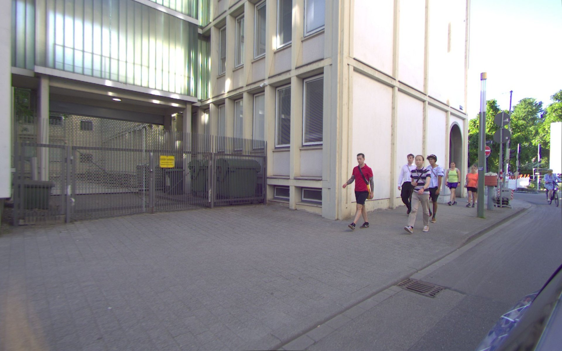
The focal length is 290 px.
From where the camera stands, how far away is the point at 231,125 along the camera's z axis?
39.3 ft

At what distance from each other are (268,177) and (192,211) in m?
3.06

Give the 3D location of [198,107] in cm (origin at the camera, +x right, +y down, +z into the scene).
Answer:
(-374, -296, 1383)

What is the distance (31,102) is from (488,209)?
17611 millimetres

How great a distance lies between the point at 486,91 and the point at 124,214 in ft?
36.5

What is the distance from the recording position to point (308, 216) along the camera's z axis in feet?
26.6

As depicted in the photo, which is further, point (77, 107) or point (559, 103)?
point (559, 103)

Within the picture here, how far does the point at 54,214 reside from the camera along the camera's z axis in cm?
610

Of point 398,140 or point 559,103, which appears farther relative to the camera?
point 559,103

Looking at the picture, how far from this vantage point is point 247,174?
945 centimetres

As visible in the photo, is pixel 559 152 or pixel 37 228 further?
pixel 559 152

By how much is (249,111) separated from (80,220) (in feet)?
21.5

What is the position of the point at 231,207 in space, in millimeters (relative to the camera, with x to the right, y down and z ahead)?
(-1394, 1021, 8797)

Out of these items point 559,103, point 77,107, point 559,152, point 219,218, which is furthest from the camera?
point 559,103

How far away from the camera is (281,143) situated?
12166mm

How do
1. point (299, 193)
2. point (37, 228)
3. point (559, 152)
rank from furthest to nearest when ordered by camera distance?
point (559, 152) → point (299, 193) → point (37, 228)

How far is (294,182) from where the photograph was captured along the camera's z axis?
29.6 ft

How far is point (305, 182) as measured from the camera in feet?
28.5

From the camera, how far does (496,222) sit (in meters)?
8.28

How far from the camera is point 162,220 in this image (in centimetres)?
661

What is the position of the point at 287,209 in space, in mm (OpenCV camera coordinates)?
(332, 1107, 8952)

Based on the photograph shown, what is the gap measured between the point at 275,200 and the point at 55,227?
19.5 feet

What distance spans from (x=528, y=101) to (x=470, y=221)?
269ft
